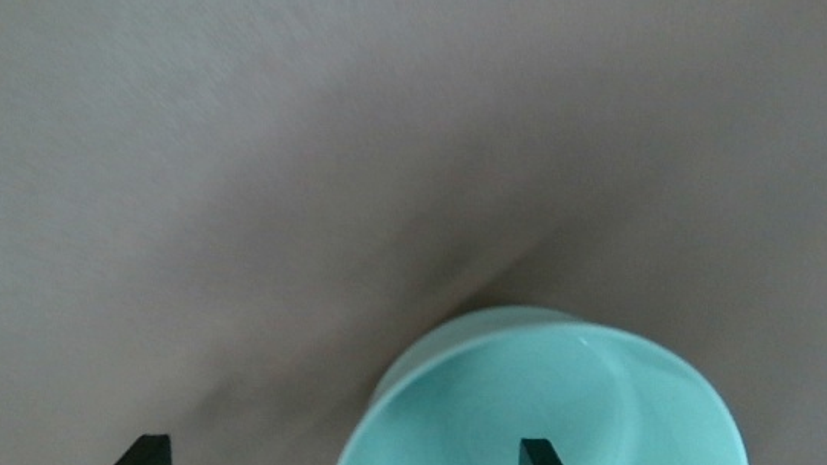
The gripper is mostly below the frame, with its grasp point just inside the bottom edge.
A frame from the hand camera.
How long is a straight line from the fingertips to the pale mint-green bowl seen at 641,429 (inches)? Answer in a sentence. Measured from the fingertips, the pale mint-green bowl seen at 641,429 is 4.0 inches away.
